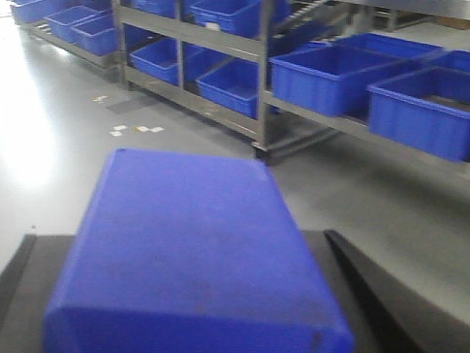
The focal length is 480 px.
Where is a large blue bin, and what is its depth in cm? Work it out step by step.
Pixel: (192, 281)
Opposite edges: (64, 266), (317, 266)
Apparent size = 317 - 64 = 253 px
Real size ~ 4.3 cm
Distance from the camera = focal length * real size / apparent size = 480 * 4.3 / 253 = 8.2 cm
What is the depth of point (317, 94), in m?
1.896
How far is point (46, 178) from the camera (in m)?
2.190
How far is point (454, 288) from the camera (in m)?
1.501
